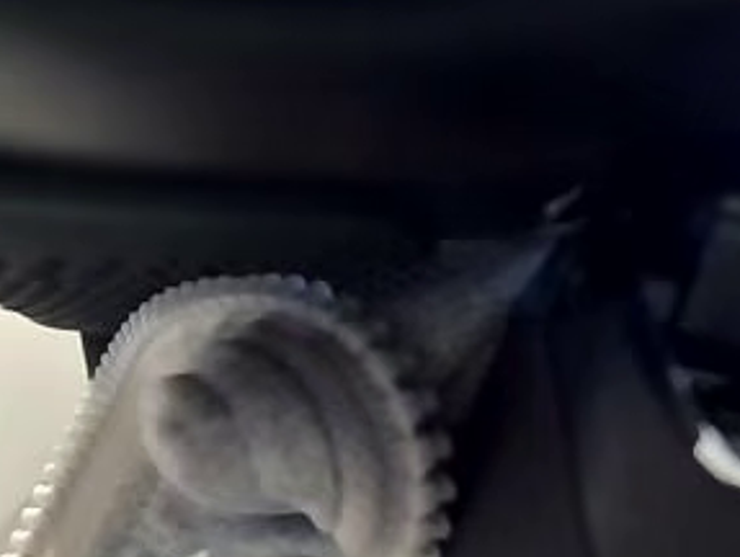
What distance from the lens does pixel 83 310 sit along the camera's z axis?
7.7cm

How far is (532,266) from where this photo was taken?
7.0 centimetres

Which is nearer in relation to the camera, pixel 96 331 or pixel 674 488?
pixel 674 488

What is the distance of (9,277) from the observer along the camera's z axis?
7.2cm

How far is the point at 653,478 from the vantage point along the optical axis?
59 millimetres

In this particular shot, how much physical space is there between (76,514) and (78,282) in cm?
2.3

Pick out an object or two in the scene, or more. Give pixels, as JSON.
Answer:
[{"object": "zipper", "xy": [269, 419]}]

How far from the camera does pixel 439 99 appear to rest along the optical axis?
6.2cm

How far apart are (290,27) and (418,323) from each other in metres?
0.027

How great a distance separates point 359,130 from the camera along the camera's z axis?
63 millimetres

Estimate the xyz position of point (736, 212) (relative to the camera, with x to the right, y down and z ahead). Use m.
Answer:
(0.029, -0.005, 0.063)

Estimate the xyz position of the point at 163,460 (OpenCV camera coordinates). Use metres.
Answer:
(-0.020, 0.017, 0.073)

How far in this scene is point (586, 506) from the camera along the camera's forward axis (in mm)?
63

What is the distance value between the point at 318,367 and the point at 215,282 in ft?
0.041

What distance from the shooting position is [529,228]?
6.9 centimetres
